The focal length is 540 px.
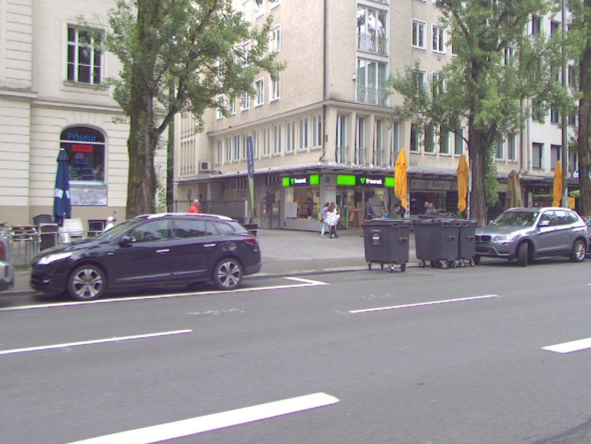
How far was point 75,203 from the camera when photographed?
2148 centimetres

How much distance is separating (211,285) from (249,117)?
965 inches

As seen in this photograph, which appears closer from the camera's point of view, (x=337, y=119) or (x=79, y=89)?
(x=79, y=89)

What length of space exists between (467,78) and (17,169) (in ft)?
60.5

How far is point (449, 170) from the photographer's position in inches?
1224

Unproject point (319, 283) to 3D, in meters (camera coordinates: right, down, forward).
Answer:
(0.46, 1.18, 11.08)

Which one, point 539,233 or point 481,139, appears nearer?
point 539,233

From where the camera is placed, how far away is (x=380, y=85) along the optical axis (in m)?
29.7

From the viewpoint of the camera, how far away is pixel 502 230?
626 inches

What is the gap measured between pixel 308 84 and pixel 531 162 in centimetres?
1785

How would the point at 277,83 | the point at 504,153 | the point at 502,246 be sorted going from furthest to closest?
the point at 504,153 > the point at 277,83 > the point at 502,246

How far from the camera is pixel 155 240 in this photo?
952 centimetres

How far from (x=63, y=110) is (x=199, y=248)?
13.9 meters

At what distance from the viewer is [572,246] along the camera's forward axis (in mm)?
17735

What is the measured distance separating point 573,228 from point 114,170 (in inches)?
676

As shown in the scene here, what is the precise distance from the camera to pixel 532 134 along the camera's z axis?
37373 mm

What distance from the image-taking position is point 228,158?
3739cm

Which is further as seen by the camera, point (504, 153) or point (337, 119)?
point (504, 153)

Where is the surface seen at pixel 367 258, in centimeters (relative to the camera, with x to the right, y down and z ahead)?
(192, 95, 1486)

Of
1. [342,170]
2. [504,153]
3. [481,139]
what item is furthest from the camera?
[504,153]

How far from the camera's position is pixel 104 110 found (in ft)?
72.3

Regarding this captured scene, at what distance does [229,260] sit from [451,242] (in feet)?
24.2

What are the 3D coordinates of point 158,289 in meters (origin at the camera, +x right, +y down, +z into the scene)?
(-2.52, 1.19, 9.92)
